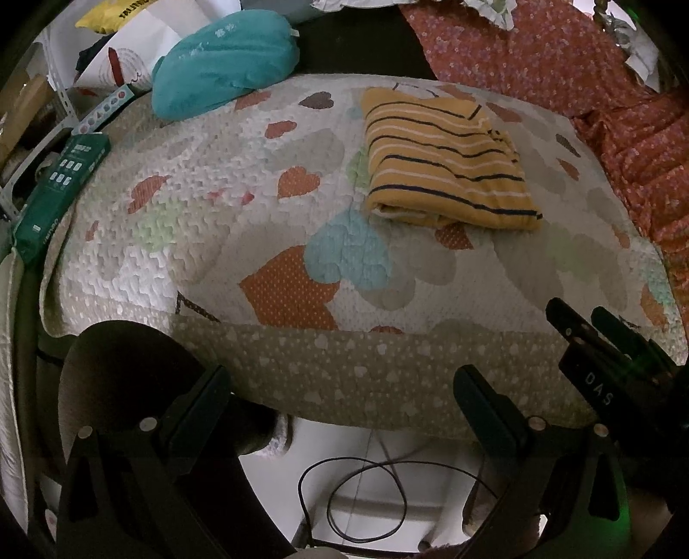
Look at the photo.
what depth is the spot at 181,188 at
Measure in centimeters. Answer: 32.3 centimeters
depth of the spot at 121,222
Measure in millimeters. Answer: 296 millimeters
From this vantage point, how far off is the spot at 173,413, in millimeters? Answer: 71 millimeters
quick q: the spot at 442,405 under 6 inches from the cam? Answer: no
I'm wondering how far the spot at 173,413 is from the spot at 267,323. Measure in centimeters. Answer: 16.8 centimeters
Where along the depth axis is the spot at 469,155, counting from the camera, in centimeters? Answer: 25.8 centimeters
